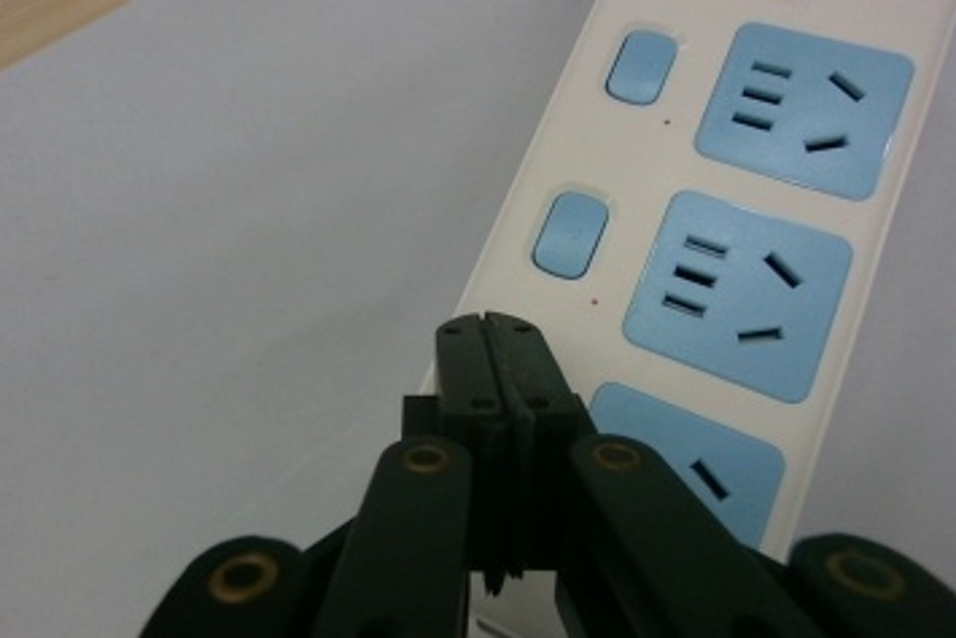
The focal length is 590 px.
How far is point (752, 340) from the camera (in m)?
0.107
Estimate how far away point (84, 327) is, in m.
0.164
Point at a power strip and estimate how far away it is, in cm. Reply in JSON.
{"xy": [725, 270], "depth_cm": 11.1}
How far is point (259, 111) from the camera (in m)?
0.174
